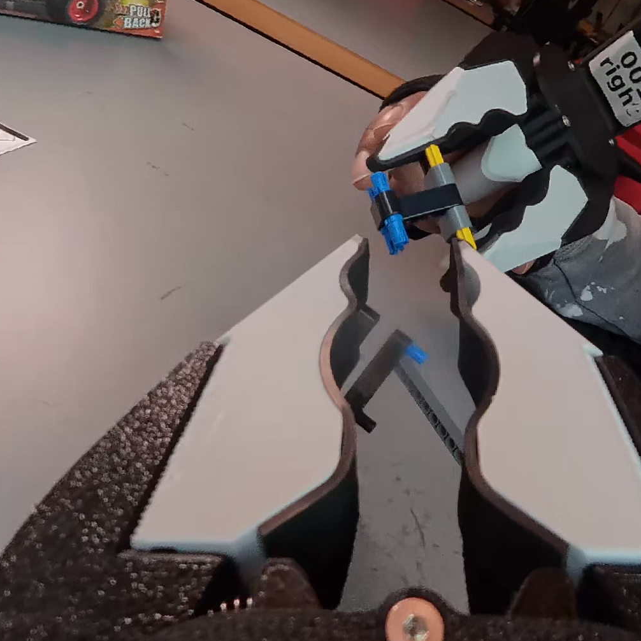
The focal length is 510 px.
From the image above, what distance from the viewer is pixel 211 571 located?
6.5 cm

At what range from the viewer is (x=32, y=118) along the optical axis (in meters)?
0.355

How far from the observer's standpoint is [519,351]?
8.9 cm

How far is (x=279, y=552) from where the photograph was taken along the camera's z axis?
0.228ft

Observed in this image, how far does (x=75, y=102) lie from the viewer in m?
0.386

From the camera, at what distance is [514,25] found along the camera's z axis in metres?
3.186

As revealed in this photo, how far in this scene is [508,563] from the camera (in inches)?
2.72

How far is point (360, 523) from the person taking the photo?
0.221 meters

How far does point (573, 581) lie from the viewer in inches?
2.37
